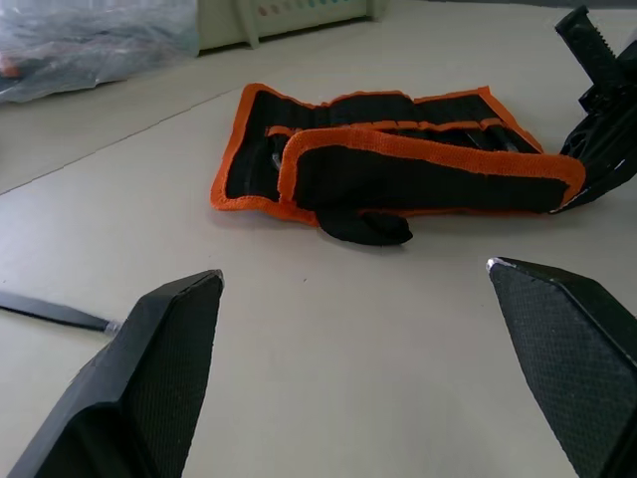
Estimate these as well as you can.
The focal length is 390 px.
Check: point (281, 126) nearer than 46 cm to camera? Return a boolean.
true
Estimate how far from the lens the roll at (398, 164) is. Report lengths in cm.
About 18.3 cm.
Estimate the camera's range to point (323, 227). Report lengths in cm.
Point (323, 227) sits about 19.8 cm away.
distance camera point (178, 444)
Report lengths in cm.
7.0 cm or so.
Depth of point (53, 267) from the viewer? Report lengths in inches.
It's about 7.1 in away.
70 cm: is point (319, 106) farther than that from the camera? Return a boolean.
false
